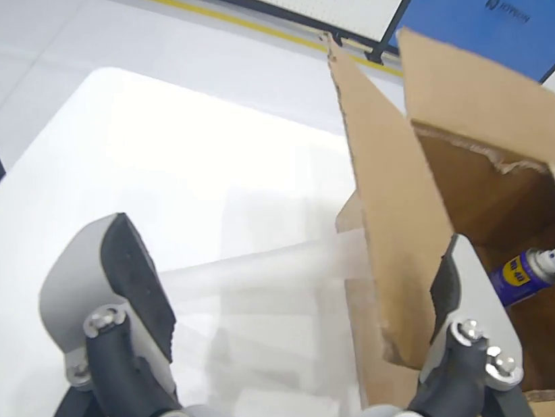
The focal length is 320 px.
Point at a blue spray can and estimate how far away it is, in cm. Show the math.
Location: (528, 271)
Edge pixels: (520, 253), (540, 290)
Size in pixels = √((540 − 520)² + (290 − 253)²) = 42 px
Physical size ≈ 4.3 cm
Depth = focal length × physical size ÷ size in pixels = 320 × 4.3 ÷ 42 = 32.8 cm
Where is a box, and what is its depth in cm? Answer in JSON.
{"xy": [501, 101], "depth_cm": 35.2}
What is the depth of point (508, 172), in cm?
34.6
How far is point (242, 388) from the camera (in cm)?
27.1
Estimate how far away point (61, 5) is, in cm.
157.5
